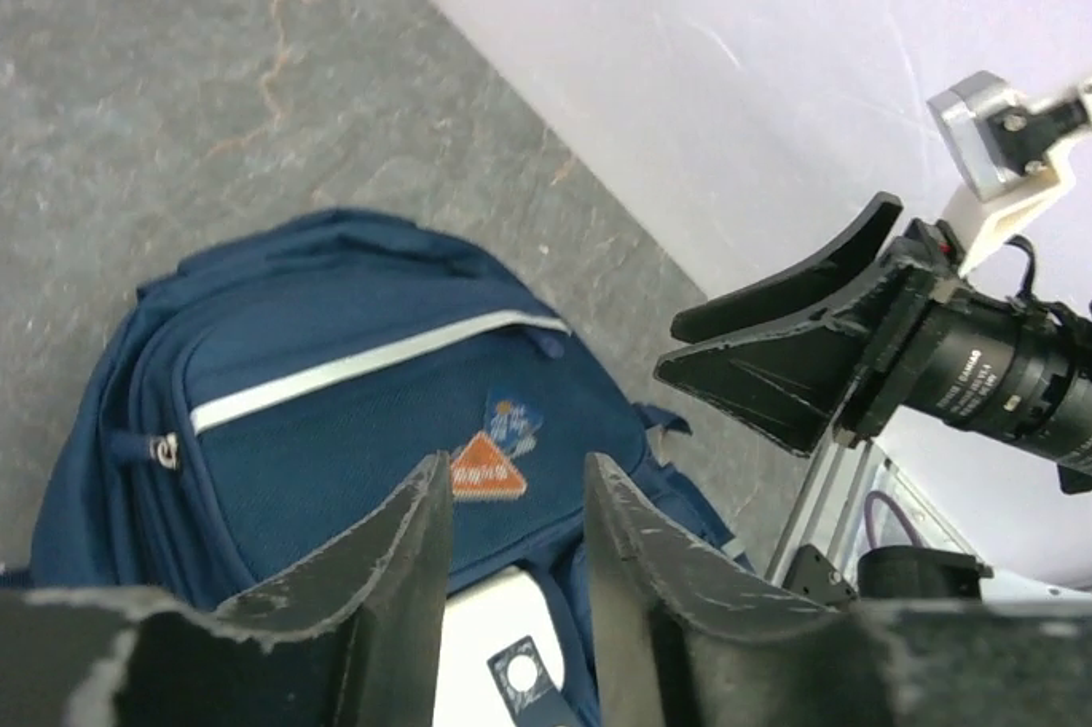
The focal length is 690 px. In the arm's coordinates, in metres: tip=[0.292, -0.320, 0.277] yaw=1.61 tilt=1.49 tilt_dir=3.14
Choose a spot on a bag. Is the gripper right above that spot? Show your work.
Bag: pixel (340, 346)
Going straight down, the gripper lands at: (261, 687)
Offset right in the picture ~ -0.014 m (as if seen from straight overhead; perspective puts the point's pixel right of the landing spot)
Offset up in the picture ~ 0.132 m
Picture right, in the arm's axes = (cos(yaw), sin(yaw)) = (cos(1.61), sin(1.61)) = (-0.039, 0.999)
Picture up, in the arm's axes = (-sin(yaw), cos(yaw)) = (-0.999, -0.039)
Move = offset right * picture right + offset up * picture up = -0.014 * (-0.039, 0.999) + 0.132 * (-0.999, -0.039) = (-0.131, -0.019) m
Goal = tip + move = (0.292, -0.320) + (-0.131, -0.019) = (0.161, -0.339) m
Distance to move = sqrt((-0.131)**2 + (-0.019)**2) = 0.132 m
Lined up (within 0.02 m)? 0.132 >= 0.02, so no
